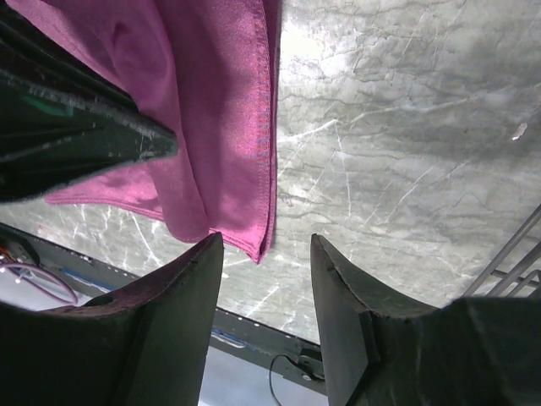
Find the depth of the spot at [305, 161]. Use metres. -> It's about 0.202 m away.
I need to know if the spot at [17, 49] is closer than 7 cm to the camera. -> no
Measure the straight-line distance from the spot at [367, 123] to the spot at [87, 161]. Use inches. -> They're about 5.3 in apart.
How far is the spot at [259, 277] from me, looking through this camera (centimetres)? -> I'd say 30.9 cm.
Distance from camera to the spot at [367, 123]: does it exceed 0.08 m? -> yes
